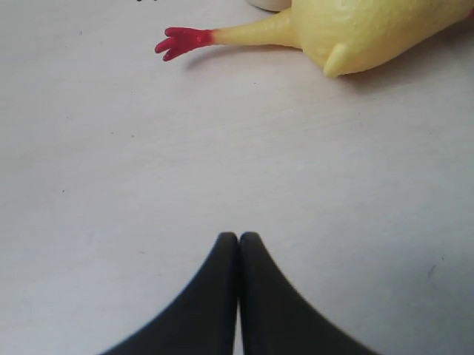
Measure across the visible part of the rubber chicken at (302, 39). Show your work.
Actual size ~ 18.1 cm
Opposite edges: (167, 39), (426, 39)
Size in the image = 426 - 167 = 259 px
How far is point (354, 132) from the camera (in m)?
0.26
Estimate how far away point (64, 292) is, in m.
0.22
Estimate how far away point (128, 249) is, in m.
0.23
